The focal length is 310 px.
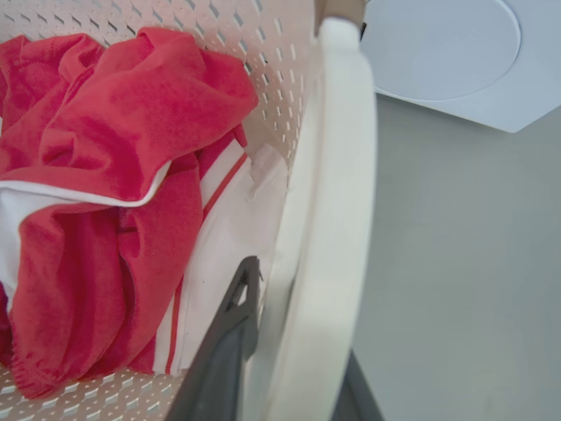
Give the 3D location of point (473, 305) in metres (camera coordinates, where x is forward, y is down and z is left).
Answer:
(0.240, 0.074, -0.151)

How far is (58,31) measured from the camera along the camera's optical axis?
0.176m

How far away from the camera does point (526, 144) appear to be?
0.257 m

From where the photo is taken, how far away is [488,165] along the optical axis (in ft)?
0.844

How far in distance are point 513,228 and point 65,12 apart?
33.3 cm

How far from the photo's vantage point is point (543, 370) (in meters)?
0.224

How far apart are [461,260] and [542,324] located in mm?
75

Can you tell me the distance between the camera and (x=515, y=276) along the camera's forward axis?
0.240 m

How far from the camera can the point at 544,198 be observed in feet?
0.810

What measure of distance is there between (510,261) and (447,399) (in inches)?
4.66

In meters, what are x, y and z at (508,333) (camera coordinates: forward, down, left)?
(0.233, 0.094, -0.175)

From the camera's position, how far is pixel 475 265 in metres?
0.245

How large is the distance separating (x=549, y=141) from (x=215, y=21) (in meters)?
0.269

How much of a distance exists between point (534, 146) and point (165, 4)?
28.3cm

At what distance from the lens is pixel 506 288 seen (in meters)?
0.239

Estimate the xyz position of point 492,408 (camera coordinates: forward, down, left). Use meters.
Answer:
(0.225, 0.150, -0.162)

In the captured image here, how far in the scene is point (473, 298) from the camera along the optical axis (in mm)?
241
